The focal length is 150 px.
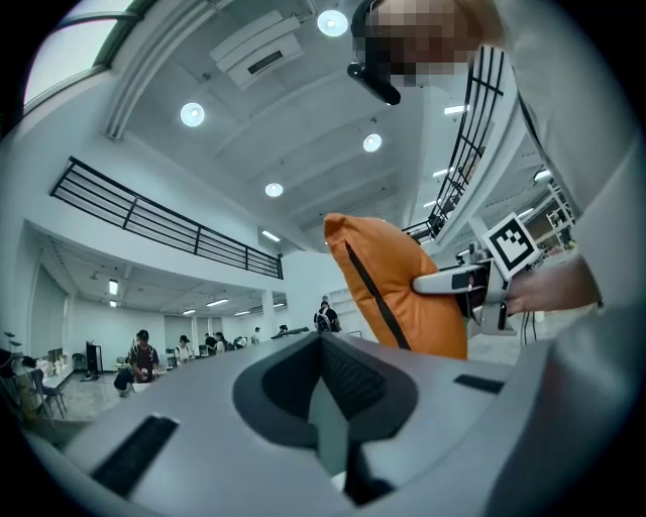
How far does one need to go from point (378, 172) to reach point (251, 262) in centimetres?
587.2

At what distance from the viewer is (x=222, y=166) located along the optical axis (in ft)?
12.688

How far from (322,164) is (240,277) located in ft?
14.795

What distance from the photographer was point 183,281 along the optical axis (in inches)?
110.58

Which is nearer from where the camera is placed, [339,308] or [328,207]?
[339,308]

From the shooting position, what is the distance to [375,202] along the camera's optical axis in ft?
23.399

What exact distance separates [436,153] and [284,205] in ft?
21.815

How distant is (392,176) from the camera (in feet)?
18.958

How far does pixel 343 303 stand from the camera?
4138 mm

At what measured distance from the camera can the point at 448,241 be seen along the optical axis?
169.21 inches

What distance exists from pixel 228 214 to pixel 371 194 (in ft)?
19.595

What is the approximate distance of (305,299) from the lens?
182.53 inches

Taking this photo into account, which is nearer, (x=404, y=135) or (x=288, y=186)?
(x=404, y=135)

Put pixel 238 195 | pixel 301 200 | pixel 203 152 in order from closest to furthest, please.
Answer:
1. pixel 203 152
2. pixel 238 195
3. pixel 301 200

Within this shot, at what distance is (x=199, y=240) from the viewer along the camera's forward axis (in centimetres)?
288.1

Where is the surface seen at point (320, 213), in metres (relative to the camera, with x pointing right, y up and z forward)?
(-0.038, 2.170, 7.121)

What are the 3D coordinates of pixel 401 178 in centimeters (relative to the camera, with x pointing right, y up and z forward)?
(346.4, 349.2, 569.5)
